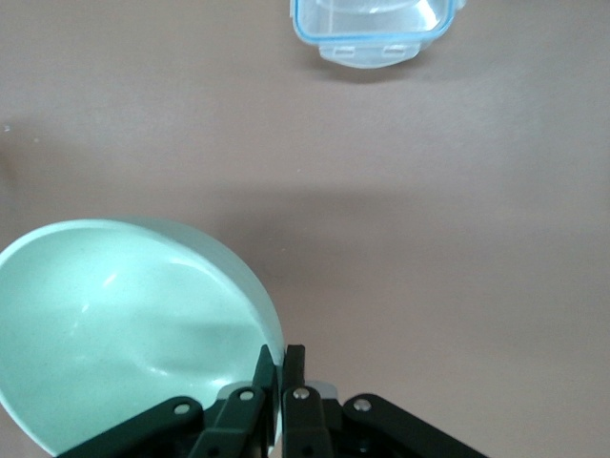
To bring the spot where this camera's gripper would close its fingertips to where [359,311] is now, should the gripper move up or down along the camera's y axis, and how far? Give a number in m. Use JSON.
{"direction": "down", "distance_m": 0.034}

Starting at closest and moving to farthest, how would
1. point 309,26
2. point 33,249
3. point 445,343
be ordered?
point 33,249 → point 309,26 → point 445,343

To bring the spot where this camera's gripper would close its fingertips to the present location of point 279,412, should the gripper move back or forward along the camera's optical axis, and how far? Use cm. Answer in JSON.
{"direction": "back", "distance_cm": 2.7}

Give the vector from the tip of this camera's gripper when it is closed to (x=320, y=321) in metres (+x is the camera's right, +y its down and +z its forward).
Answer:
(0.027, 0.048, 0.277)

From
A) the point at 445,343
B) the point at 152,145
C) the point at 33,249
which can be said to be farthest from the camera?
the point at 152,145

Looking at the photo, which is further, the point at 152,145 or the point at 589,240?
the point at 152,145

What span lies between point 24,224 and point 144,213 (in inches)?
7.86

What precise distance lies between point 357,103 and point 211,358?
28.8cm

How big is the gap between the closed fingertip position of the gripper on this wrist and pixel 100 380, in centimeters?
9.9

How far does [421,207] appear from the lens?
0.39 meters

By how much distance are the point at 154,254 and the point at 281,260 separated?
0.25m

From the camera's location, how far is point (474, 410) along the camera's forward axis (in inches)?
16.52

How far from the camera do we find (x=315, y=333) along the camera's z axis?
0.45 metres

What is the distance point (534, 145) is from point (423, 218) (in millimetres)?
123

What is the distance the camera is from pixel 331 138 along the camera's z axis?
1.293ft

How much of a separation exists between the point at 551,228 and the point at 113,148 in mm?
503

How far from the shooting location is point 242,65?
15.73 inches

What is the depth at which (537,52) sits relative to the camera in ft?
1.10

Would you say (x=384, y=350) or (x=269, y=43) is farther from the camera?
(x=384, y=350)

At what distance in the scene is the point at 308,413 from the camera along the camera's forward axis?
10.6cm

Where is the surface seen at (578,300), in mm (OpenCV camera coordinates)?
(274, 70, 370)

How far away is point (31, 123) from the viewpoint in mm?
478

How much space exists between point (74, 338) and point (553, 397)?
456mm

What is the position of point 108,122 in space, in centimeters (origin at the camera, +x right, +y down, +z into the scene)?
(-24.6, -13.3, 45.2)

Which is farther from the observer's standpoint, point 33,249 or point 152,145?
point 152,145

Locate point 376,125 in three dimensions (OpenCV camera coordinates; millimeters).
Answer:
(71, -109, 381)

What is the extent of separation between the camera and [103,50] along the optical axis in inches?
17.07
